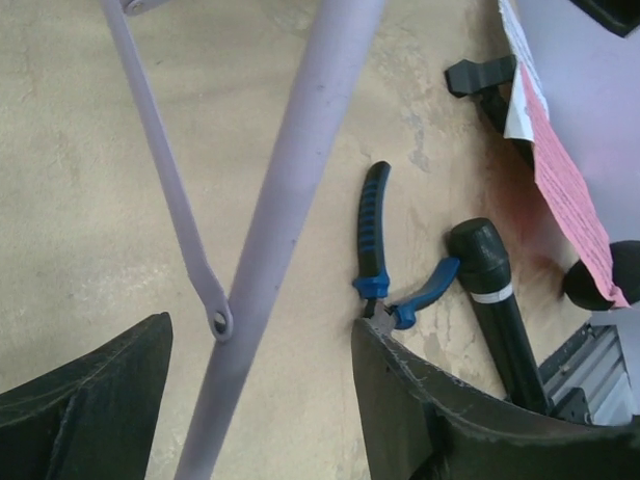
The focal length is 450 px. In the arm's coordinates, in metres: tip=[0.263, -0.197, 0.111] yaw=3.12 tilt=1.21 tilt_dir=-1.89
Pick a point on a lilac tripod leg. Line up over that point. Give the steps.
Lilac tripod leg: pixel (346, 21)
Spot straight below the gripper: (145, 340)
Error right in the picture ≈ -0.031 m, ignoring height (the point only appears right of the landing spot because of the viewpoint)
Error up in the picture ≈ 0.053 m
Picture right, in the arm's axes = (cos(yaw), sin(yaw)) = (cos(3.12), sin(3.12)) = (-1.000, 0.022)
Picture up, in the arm's axes = (-sin(yaw), cos(yaw)) = (-0.022, -1.000)
Move = error right × picture right + error up × picture up = -0.031 × (-1.000, 0.022) + 0.053 × (-0.022, -1.000) = (0.030, -0.054) m
New position = tip + move = (0.263, -0.197) + (0.030, -0.054) = (0.293, -0.251) m
Distance to move = √(0.030² + (-0.054)²) = 0.062 m
Lined up to begin with (within 0.02 m)? 0.062 ≥ 0.02, so no
